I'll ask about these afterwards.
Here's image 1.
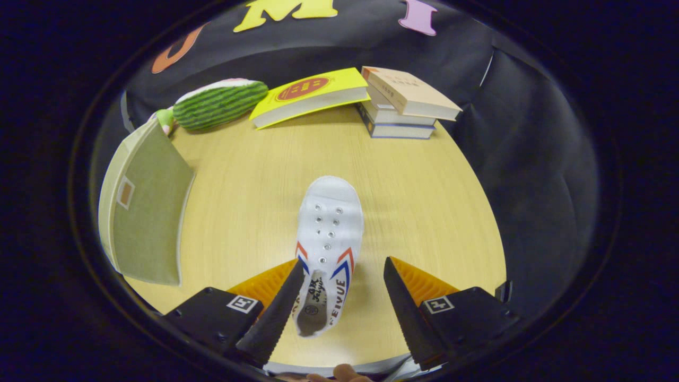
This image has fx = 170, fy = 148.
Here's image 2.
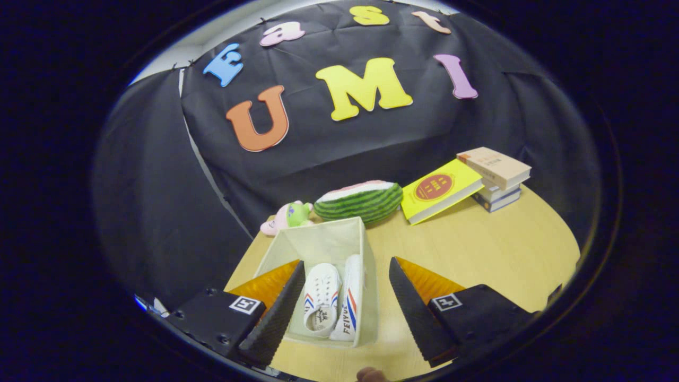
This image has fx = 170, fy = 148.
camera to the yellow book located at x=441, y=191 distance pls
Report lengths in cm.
The camera is 47.2 centimeters from the yellow book located at x=441, y=191.
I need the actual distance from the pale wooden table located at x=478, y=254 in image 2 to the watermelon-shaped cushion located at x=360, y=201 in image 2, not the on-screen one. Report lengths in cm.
Around 37.6 centimeters, point to point.
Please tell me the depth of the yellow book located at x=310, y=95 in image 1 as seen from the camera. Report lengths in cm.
I'd say 29.1 centimeters.
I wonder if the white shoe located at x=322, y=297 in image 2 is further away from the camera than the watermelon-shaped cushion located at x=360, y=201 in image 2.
No
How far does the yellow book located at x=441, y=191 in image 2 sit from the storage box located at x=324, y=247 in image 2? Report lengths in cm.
About 39.0 centimeters apart.
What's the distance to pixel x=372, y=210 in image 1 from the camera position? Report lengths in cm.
Maybe 26.3 centimeters.
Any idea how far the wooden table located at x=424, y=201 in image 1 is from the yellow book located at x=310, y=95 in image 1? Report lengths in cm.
They're about 32.7 centimeters apart.
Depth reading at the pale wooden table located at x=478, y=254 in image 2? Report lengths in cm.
About 29.6 centimeters.
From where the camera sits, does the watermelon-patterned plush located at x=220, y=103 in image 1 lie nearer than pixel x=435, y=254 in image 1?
No
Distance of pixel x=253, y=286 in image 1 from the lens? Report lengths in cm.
The camera is 8.8 centimeters from pixel x=253, y=286 in image 1.
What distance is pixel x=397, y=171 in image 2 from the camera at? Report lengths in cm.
Depth: 74.8 centimeters.
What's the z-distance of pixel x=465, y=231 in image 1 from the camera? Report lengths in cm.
Looks like 25.7 centimeters.
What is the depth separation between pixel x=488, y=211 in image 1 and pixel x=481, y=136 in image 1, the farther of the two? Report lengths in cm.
Estimated 31.7 centimeters.
